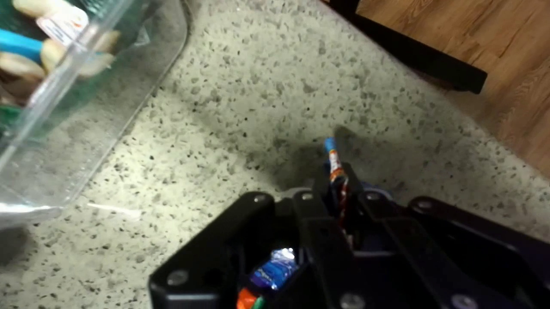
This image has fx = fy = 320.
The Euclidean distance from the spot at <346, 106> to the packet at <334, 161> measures 4.5 centimeters.
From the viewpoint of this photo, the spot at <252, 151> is 19.0 centimeters away.
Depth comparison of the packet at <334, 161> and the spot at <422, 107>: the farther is the spot at <422, 107>.
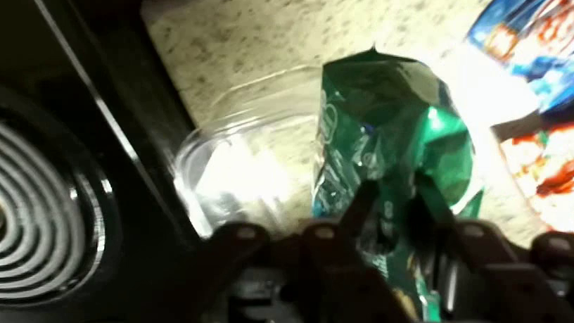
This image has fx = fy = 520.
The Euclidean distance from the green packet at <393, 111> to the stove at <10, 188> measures 30.1 centimeters.
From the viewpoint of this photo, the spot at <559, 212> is 37.7 centimeters away.
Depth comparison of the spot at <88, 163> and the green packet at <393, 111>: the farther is the spot at <88, 163>.
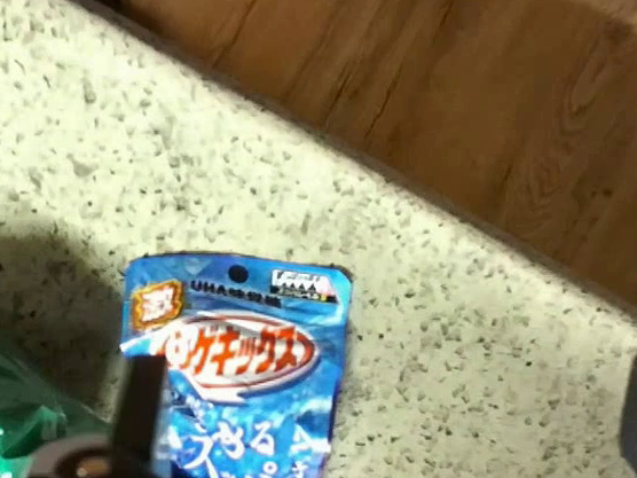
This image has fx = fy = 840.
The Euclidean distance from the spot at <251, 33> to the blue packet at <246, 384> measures 92.8 centimeters.
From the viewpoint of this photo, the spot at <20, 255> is 30.6 centimeters away.
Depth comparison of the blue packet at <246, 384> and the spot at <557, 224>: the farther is the spot at <557, 224>.
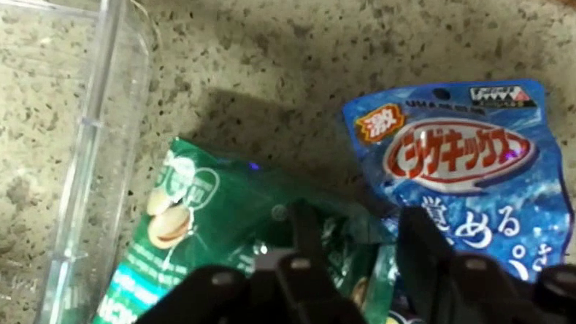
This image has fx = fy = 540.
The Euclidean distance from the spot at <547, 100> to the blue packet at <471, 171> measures 5.5 centimeters.
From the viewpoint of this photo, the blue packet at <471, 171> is 20.6 centimeters away.
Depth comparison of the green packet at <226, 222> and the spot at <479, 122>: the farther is the spot at <479, 122>.
